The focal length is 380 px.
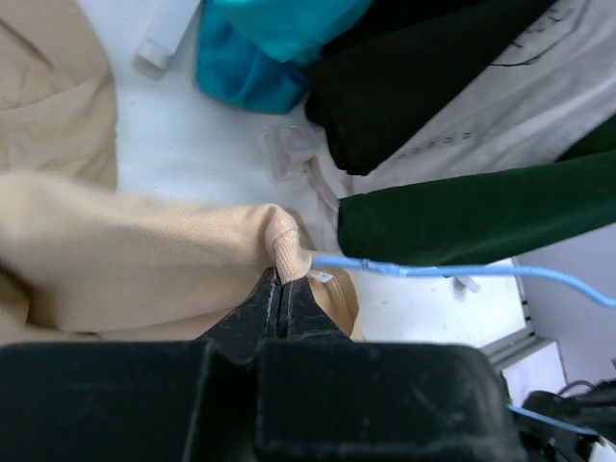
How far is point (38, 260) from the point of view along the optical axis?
7.64 inches

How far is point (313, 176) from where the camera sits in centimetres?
45.1

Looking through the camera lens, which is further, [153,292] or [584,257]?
[584,257]

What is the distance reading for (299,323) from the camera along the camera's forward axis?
0.294 feet

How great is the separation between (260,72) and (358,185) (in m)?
0.17

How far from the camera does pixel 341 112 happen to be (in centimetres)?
27.2

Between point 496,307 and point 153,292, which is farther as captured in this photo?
point 496,307

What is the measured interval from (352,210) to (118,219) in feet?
0.72

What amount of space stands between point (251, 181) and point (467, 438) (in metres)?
0.40

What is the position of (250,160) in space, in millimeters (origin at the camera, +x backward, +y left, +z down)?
(-421, 56, -83)

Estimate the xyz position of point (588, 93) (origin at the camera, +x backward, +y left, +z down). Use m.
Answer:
(-0.276, -0.213, -0.104)

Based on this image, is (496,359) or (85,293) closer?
(85,293)

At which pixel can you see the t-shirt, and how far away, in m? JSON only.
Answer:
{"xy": [145, 261], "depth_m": 0.191}

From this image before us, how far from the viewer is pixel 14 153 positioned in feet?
0.93

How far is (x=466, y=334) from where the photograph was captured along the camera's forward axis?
0.57m

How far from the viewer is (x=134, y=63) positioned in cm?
36.7

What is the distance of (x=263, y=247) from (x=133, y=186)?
0.788 feet

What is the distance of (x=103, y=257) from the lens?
191 mm
